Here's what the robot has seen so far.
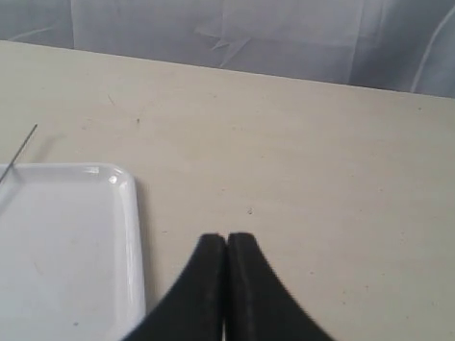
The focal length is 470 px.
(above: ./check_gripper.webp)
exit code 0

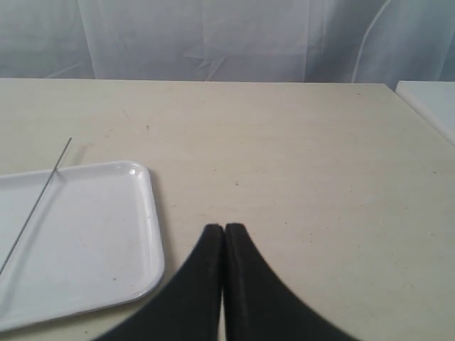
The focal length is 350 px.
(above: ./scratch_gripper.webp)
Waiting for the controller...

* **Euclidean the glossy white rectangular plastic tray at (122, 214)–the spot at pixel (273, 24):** 52.7 centimeters.
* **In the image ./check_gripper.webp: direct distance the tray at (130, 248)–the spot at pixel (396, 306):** 20.0 centimeters.
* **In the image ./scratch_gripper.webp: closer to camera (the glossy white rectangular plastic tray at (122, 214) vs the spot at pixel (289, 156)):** The glossy white rectangular plastic tray at (122, 214).
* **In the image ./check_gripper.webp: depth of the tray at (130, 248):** 35.9 centimeters.
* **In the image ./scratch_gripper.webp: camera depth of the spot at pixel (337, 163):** 45.6 centimeters.
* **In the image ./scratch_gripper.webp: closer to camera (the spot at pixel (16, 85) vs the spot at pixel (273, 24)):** The spot at pixel (16, 85).
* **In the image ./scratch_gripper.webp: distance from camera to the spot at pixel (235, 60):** 76.4 centimeters.
